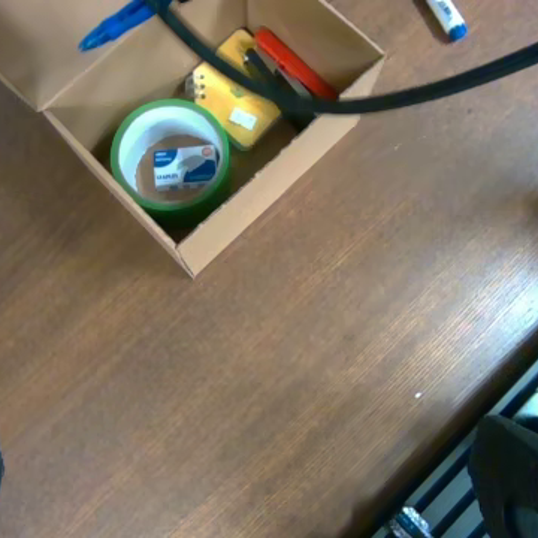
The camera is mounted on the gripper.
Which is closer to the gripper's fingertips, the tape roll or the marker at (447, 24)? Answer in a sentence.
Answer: I'd say the tape roll.
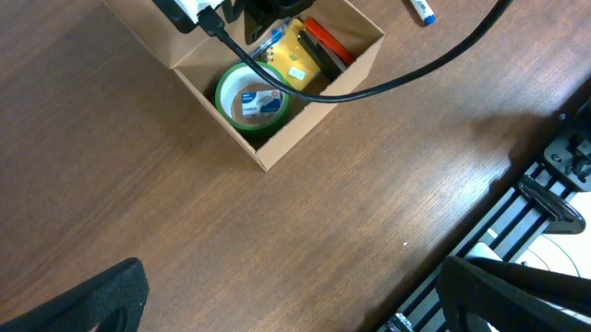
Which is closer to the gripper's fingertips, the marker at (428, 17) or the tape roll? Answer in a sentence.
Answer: I'd say the tape roll.
